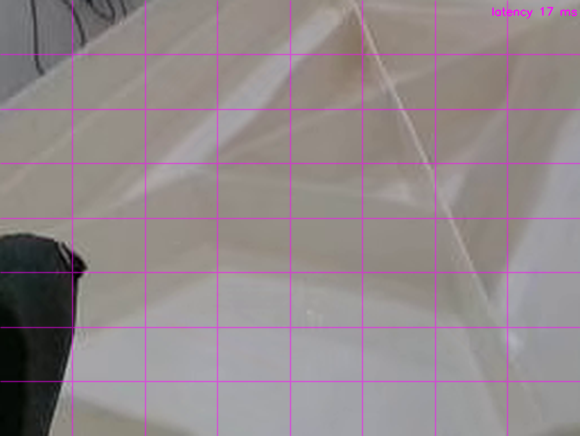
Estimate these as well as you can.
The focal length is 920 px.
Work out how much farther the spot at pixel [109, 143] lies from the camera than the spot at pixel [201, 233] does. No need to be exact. Just about 6 centimetres.
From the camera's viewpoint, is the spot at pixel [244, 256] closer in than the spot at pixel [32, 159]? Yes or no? Yes
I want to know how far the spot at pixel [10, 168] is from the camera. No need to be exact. The spot at pixel [10, 168] sits about 36 centimetres away.
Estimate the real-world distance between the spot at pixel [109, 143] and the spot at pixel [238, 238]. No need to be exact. That's roughly 10 centimetres.
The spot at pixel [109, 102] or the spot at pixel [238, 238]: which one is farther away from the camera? The spot at pixel [109, 102] is more distant.
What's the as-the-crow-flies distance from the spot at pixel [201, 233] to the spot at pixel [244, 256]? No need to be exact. Approximately 2 centimetres.
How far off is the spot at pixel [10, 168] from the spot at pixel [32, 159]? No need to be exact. Close to 1 centimetre.
